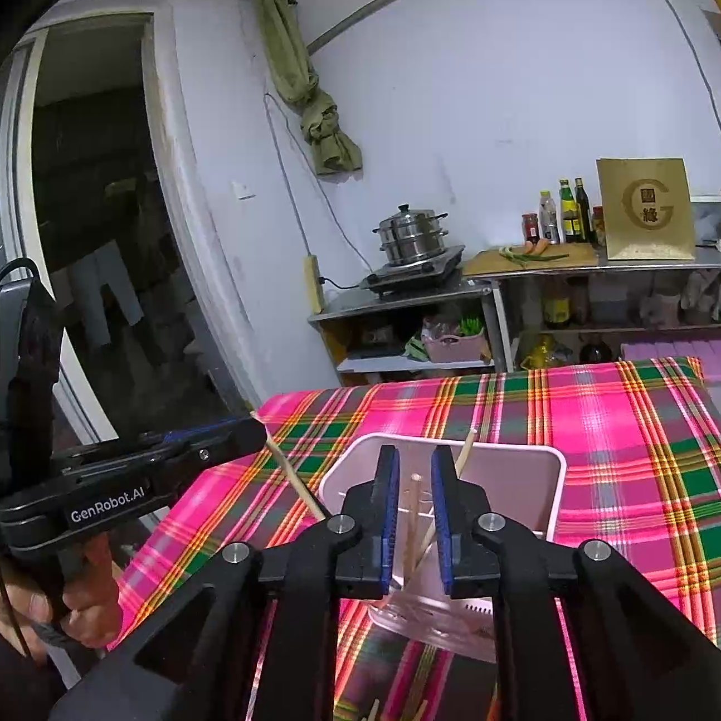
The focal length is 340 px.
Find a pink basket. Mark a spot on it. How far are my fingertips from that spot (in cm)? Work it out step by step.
Where the fingertips would meet: at (415, 465), depth ≈ 12.9 cm
Pink basket: at (443, 350), depth ≈ 121.2 cm
Ahead = object depth − fingertip depth = 121.2 − 12.9 = 108.3 cm
Right of the fingertips ≈ 10.8 cm
Down from the fingertips ≈ -10.9 cm
Straight-line distance = √(ahead² + right² + down²) = √(108.3² + 10.8² + (-10.9)²) = 109.4 cm
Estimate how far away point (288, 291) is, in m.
1.229
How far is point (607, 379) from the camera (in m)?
0.437
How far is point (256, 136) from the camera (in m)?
1.006
